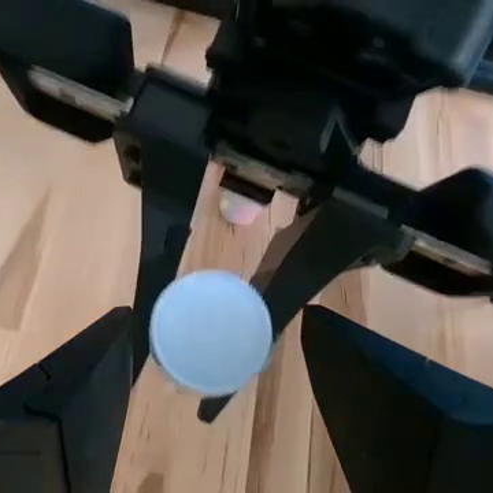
The white cap at x=208, y=319 measures 2.6 centimetres across.
The depth of the white cap at x=208, y=319 is 9.7 centimetres.
